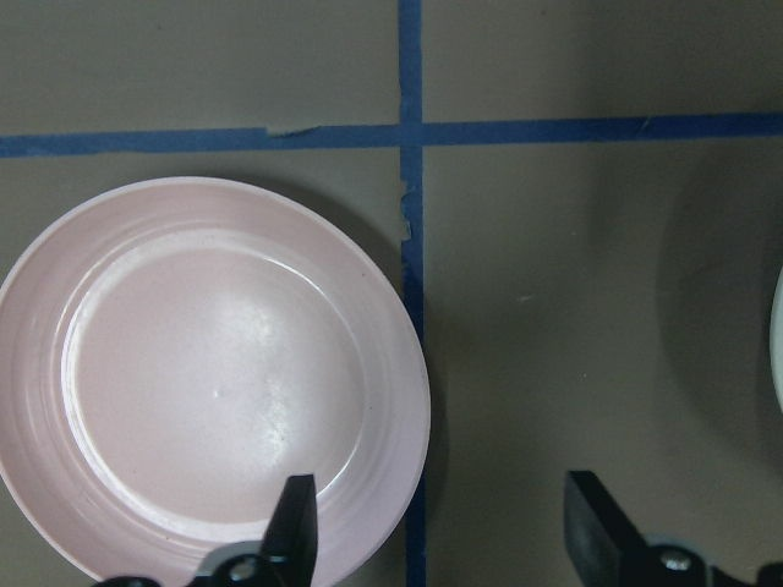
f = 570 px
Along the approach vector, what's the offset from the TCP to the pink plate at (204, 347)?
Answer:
About 11.3cm.
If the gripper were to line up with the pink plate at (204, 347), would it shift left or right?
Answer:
Left.
